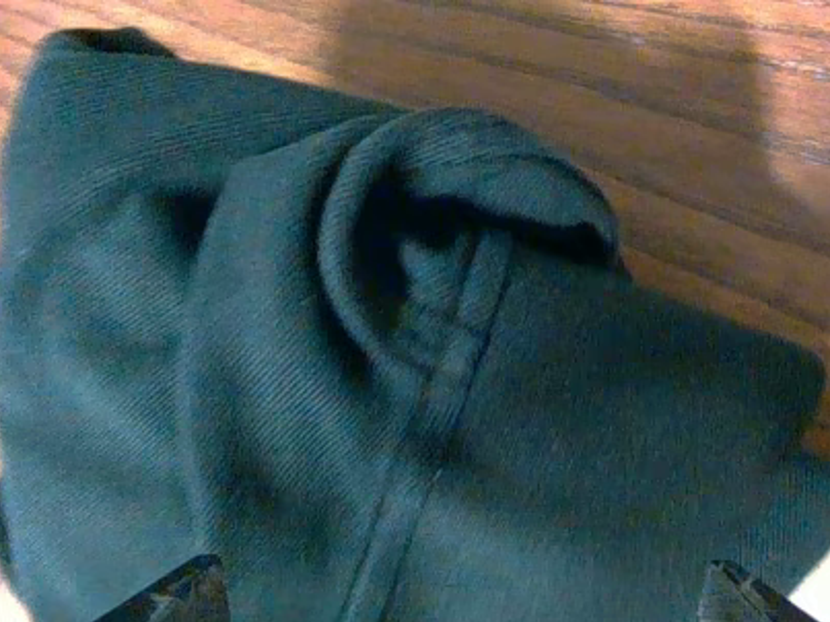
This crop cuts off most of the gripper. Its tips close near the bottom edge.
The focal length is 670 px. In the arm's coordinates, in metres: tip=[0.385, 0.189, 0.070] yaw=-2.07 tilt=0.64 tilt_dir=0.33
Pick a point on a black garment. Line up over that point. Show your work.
Black garment: pixel (351, 384)
Where the gripper would land: (578, 536)
Error right in the image ≈ -0.040 m
Error up in the image ≈ 0.031 m
Image right, in the arm's axes = (cos(yaw), sin(yaw)) = (cos(-2.07), sin(-2.07)) = (-0.479, -0.878)
Image up, in the arm's axes = (-sin(yaw), cos(yaw)) = (0.878, -0.479)
Move = error right * image right + error up * image up = -0.040 * (-0.479, -0.878) + 0.031 * (0.878, -0.479) = (0.046, 0.020) m
Goal = tip + move = (0.385, 0.189) + (0.046, 0.020) = (0.431, 0.209) m
Distance to move = sqrt(0.046^2 + 0.020^2) = 0.050 m
Lined up before the move (within 0.02 m)? 0.050 >= 0.02, so no
